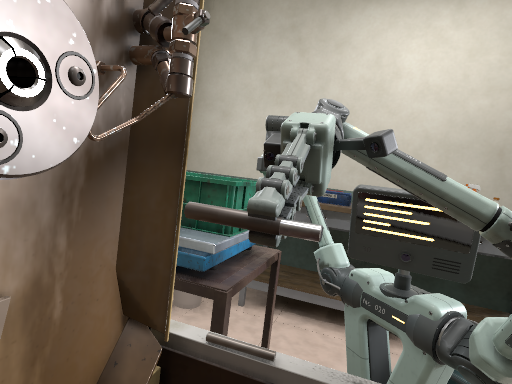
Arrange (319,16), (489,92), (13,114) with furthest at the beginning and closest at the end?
(319,16), (489,92), (13,114)

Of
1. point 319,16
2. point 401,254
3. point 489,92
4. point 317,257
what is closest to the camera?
point 401,254

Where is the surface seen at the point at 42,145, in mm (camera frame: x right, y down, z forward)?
(-124, -27, 186)

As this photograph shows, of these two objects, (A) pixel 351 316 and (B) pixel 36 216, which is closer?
(B) pixel 36 216

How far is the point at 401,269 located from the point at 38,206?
718mm

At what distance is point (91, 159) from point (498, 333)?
2.139ft

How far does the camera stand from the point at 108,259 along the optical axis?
1.301 feet

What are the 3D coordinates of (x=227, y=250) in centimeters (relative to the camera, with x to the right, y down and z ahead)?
(-7.8, 16.1, 88.3)

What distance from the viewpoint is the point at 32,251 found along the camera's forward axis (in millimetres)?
303

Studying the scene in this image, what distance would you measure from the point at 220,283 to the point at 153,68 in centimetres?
51.7

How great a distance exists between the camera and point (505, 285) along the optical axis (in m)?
2.458

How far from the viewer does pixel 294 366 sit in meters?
0.466

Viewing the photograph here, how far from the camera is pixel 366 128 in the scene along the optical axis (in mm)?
2764

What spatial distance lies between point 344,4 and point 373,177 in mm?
1528

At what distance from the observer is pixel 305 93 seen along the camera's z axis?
292.9 cm

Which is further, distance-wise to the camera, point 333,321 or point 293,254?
point 293,254

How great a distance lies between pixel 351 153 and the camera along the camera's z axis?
430mm

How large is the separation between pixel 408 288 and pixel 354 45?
8.317 feet

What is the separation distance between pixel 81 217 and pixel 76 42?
0.210 meters

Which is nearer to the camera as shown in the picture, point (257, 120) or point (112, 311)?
point (112, 311)

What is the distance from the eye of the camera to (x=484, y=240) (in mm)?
1990

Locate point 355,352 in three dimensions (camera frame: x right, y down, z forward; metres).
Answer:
(0.268, 0.432, 0.865)

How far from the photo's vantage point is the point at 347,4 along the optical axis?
279.3 cm
